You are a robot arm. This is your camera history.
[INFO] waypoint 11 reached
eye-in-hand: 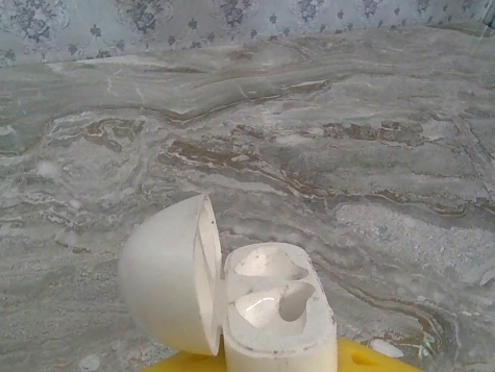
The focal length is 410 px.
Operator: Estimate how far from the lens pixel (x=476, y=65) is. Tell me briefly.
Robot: About 23.6 inches from the camera.
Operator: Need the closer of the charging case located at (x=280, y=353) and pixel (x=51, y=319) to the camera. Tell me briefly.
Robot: The charging case located at (x=280, y=353), it seems.
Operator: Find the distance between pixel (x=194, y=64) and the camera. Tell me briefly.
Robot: The depth is 19.0 inches.
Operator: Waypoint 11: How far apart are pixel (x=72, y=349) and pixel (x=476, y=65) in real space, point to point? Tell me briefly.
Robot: 25.1 inches or so.
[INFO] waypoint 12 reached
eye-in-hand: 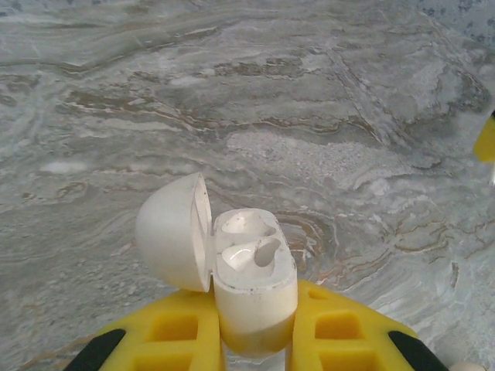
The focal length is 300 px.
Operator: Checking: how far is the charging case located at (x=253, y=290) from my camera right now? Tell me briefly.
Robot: I'd estimate 2.5 inches.
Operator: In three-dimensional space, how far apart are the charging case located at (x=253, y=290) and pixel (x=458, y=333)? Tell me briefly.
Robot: About 9.1 inches apart.
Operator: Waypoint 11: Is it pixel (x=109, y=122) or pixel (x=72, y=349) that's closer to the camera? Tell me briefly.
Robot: pixel (x=72, y=349)
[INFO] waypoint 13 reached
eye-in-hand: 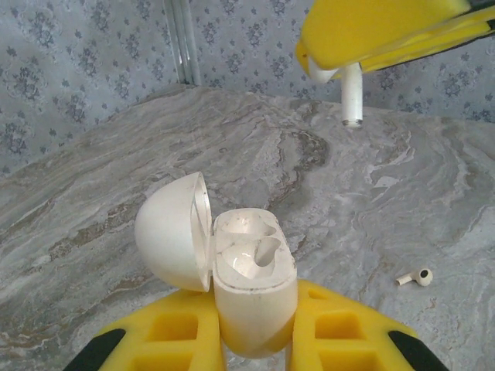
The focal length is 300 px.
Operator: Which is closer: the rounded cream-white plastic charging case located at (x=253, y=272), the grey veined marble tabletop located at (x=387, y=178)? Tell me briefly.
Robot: The rounded cream-white plastic charging case sits closer.
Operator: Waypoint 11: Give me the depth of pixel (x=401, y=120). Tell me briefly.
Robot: Estimated at 18.2 inches.
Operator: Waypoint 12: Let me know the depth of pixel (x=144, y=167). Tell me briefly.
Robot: It's about 10.0 inches away.
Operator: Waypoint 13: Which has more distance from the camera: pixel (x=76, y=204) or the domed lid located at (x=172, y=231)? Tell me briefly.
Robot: Pixel (x=76, y=204) is deeper.
